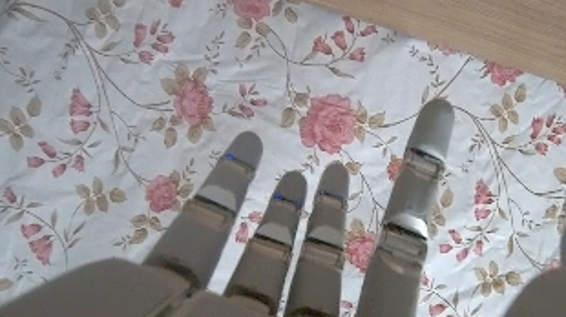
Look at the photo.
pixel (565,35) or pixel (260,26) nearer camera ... pixel (565,35)
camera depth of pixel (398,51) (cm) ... 59.1
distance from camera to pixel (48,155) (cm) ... 62.1
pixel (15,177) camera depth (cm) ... 61.8
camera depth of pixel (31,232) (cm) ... 61.2
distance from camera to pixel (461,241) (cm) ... 54.7
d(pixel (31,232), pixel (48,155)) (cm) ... 10.0
